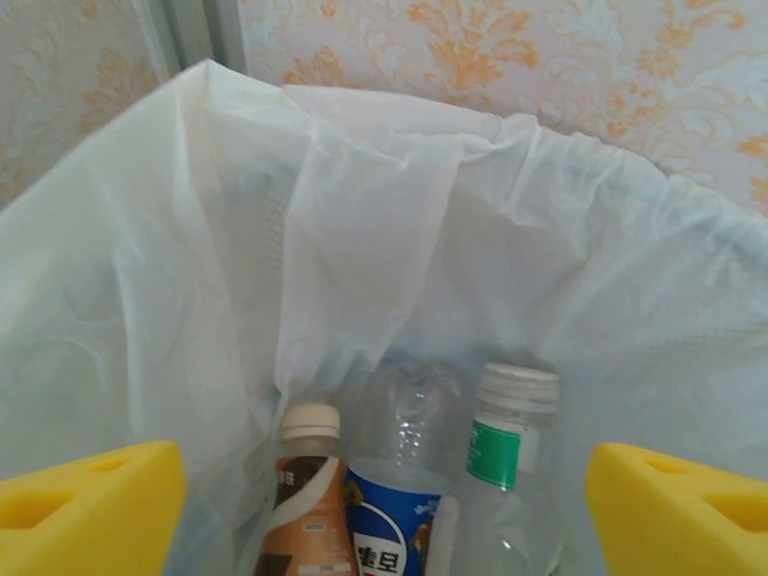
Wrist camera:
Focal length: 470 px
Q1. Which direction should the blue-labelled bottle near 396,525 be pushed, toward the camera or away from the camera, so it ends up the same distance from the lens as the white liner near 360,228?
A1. Toward the camera.

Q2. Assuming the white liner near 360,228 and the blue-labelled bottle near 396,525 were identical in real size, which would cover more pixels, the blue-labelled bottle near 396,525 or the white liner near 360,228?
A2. The white liner.

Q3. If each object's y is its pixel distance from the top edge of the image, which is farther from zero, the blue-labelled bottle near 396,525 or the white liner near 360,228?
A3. The blue-labelled bottle.

